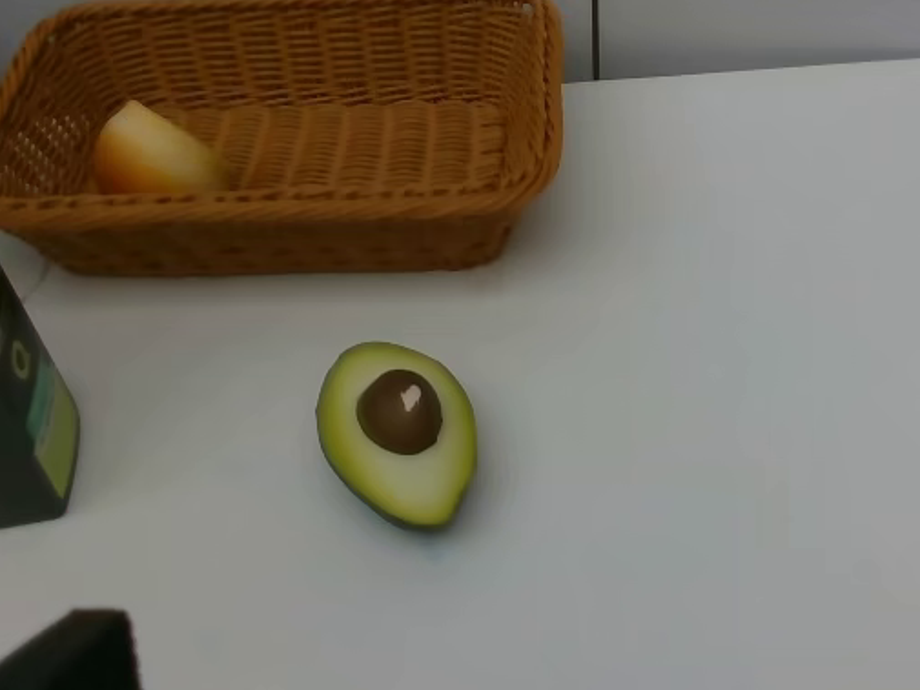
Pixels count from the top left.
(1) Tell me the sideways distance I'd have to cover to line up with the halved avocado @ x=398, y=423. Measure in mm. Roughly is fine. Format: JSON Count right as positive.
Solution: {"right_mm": -52}
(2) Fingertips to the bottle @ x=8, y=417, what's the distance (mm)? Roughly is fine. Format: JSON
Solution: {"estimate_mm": 365}
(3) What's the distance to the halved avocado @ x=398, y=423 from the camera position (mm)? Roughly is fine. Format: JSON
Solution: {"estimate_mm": 441}
